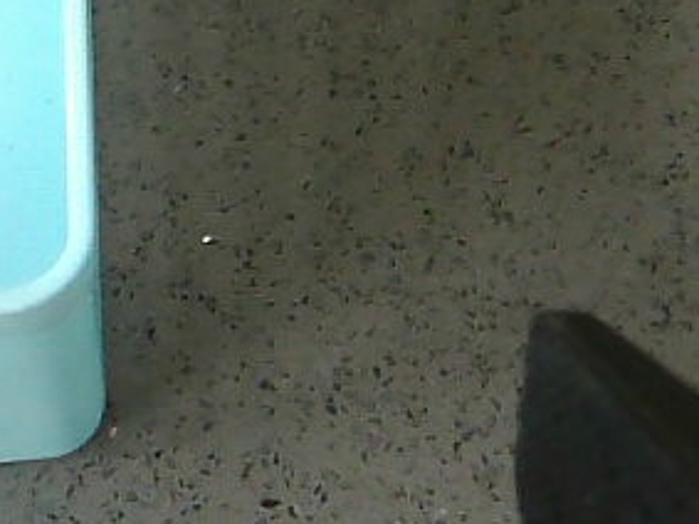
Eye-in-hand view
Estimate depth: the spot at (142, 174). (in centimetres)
32.9 cm
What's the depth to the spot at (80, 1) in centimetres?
22.3 cm
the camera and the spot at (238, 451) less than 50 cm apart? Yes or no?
yes
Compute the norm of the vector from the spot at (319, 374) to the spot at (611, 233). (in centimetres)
8.7 cm
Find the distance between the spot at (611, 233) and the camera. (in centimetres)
32.8 cm
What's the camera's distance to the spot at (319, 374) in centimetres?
30.6 cm
